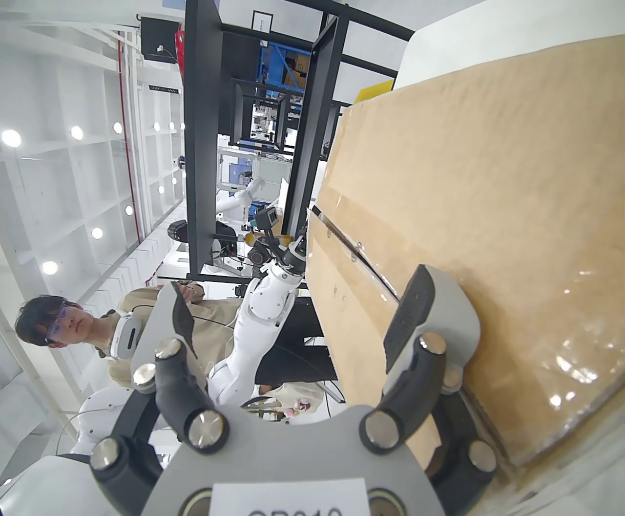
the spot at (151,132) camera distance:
458.6 cm
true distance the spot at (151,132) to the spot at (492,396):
612.6 cm
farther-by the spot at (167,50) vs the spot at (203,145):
230.0 cm
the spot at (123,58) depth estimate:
393.1 cm
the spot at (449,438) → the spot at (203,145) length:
81.8 cm
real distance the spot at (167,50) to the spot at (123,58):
192.2 cm
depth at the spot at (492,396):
8.1 cm
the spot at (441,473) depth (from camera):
6.2 cm
